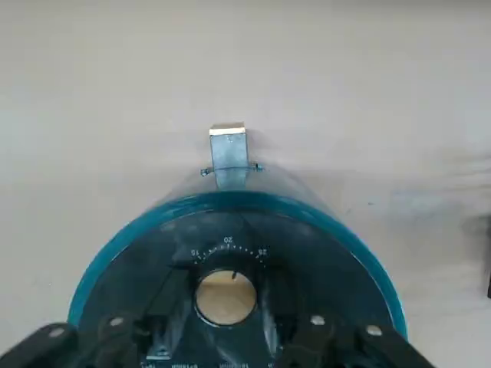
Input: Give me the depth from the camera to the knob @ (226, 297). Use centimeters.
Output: About 15.2cm from the camera.
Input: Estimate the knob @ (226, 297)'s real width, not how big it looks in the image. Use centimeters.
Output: Somewhere near 3.1cm.
